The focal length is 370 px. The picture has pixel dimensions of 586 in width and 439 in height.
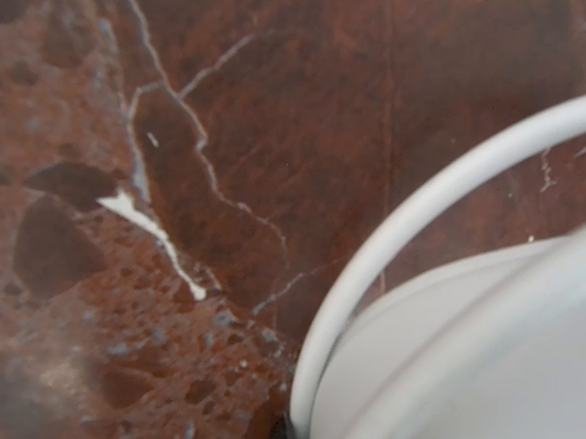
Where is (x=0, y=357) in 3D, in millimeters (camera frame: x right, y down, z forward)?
(-57, 25, 72)

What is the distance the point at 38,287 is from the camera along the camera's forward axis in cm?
7.0

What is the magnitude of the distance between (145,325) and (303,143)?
4.8 cm

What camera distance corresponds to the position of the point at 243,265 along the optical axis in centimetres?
8.0

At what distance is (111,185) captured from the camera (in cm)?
6.9

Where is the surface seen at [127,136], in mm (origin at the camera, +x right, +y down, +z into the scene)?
(-30, -14, 68)

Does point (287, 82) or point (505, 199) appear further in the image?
point (505, 199)

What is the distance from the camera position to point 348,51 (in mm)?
74

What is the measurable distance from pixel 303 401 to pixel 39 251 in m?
0.064

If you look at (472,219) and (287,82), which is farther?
(472,219)

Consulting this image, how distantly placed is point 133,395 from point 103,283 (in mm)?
26

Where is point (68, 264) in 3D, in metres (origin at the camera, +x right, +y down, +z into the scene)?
(-0.042, 0.008, 0.071)

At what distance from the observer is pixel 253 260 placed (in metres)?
0.080

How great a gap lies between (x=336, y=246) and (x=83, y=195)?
5.2cm

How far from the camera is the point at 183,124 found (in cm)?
7.0

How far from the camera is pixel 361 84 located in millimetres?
76

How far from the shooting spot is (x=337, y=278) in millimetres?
87

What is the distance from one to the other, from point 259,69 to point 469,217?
0.201ft

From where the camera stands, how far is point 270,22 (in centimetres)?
6.9

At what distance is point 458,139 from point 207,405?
0.272ft
